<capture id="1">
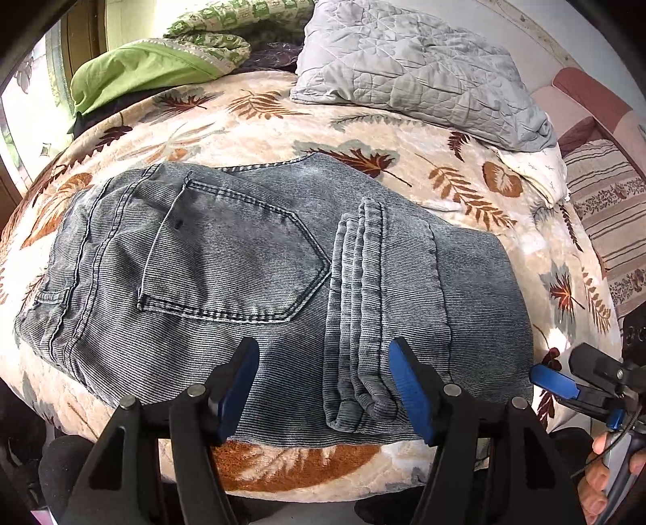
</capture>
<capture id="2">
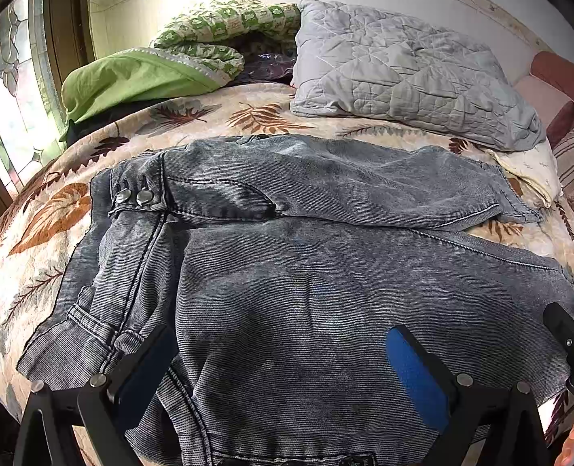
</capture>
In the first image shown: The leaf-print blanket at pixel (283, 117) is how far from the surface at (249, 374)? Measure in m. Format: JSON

{"estimate_m": 0.385}

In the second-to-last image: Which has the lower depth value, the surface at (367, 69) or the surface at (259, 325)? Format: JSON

{"estimate": "surface at (259, 325)"}

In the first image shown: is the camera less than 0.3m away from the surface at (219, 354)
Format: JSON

{"estimate": true}

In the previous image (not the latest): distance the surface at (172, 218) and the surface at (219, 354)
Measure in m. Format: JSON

{"estimate_m": 0.099}

